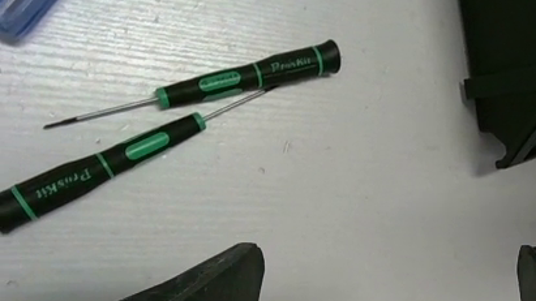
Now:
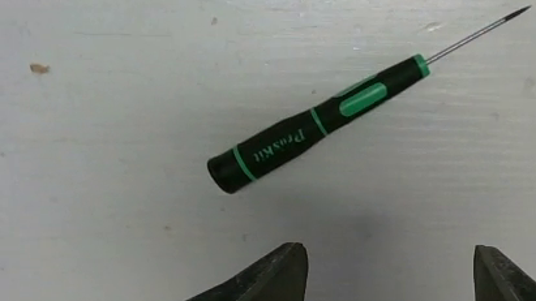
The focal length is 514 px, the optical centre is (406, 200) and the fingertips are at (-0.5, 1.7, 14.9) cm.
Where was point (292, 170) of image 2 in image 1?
[72, 212]
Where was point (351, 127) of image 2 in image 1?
[134, 174]
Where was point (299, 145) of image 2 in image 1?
[84, 184]
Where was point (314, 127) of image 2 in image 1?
[101, 168]
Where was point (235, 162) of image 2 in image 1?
[14, 200]
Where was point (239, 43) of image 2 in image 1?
[22, 96]
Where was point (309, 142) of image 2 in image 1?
[95, 182]
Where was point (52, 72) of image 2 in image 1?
out of view
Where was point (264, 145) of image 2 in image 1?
[47, 182]
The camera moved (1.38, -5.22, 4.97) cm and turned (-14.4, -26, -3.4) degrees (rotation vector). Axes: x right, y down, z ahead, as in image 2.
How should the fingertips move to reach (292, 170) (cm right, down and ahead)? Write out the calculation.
In image 1: (72, 212)
Lens distortion: small
Without the rotation = (72, 212) rotated by (14.4, 26, 3.4) degrees = (342, 76)
Shift in y = 76 - 170 = -94 px
Pixels from centre = 76 - 200 = -124 px
Depth = (focal length * move down - pixels from centre * move ahead) / shift = (514 * (-5.22) - (-124) * 4.97) / (-94) = (-2683.08 - (-616.28)) / (-94) = -2066.8 / (-94) = 22.0 cm
Right of the camera = (x - centre x) * depth / focal length = (292 - 406) * 22.0 / 514 = -4.9 cm
Down from the camera = (y - centre y) * depth / focal length = (170 - 200) * 22.0 / 514 = -1.3 cm
From the fingertips = (right, down, depth) - fingertips = (-4.9, -1.3, 22.0) - (-0.5, 1.7, 14.9) = (-4.4, -3.0, 7.1) cm
Between the fingers? no
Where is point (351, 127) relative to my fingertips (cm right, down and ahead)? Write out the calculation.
In image 1: (134, 174)
Lens distortion: small
Without the rotation = (134, 174) rotated by (14.4, 26, 3.4) degrees = (390, 41)
Shift in y = 41 - 127 = -86 px
Pixels from centre = 41 - 200 = -159 px
Depth = (focal length * move down - pixels from centre * move ahead) / shift = (514 * (-5.22) - (-159) * 4.97) / (-86) = (-2683.08 - (-790.23)) / (-86) = -1892.85 / (-86) = 22.0 cm
Right of the camera = (x - centre x) * depth / focal length = (351 - 406) * 22.0 / 514 = -2.4 cm
Down from the camera = (y - centre y) * depth / focal length = (127 - 200) * 22.0 / 514 = -3.1 cm
From the fingertips = (right, down, depth) - fingertips = (-2.4, -3.1, 22.0) - (-0.5, 1.7, 14.9) = (-1.9, -4.8, 7.1) cm
Between the fingers? no
